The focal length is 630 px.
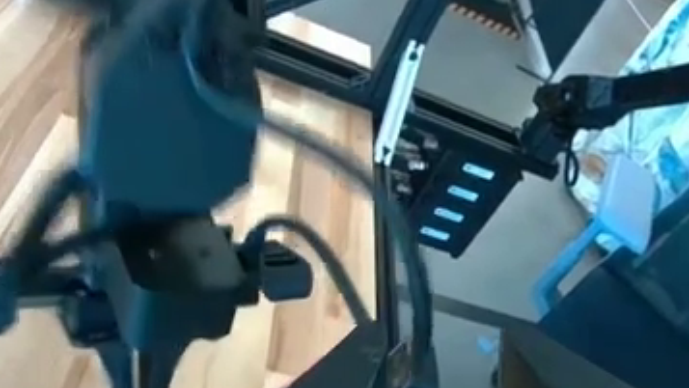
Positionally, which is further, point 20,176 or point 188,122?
point 20,176

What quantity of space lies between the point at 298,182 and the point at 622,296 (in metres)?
0.92

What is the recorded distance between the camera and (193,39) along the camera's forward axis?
0.23 meters

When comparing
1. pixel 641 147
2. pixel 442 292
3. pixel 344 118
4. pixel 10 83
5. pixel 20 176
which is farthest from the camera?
pixel 641 147

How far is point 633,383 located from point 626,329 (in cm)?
13.5

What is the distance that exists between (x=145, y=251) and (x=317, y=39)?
672 mm

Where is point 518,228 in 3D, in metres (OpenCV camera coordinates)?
(0.628, 0.126, 2.215)

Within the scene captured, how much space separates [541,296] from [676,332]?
1.038 ft

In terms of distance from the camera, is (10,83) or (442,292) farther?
(442,292)

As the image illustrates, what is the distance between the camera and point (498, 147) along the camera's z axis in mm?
859

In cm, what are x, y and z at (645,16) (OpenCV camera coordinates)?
(189.4, -111.5, 387.2)

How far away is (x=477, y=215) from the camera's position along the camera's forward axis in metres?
0.91

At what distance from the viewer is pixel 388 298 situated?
1.938 feet

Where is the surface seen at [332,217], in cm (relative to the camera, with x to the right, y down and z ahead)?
(-1.1, 2.5, 64.6)

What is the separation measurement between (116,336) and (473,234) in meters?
0.69

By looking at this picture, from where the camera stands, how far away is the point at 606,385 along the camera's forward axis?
2.96 inches

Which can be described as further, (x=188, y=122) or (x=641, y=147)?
(x=641, y=147)

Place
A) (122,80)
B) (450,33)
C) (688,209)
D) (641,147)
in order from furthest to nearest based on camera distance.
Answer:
(450,33)
(641,147)
(688,209)
(122,80)

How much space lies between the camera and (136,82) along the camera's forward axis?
0.738 ft

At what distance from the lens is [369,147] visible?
771 mm

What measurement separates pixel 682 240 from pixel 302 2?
959 millimetres

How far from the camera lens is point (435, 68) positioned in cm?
313.5

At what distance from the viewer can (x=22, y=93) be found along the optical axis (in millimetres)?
602
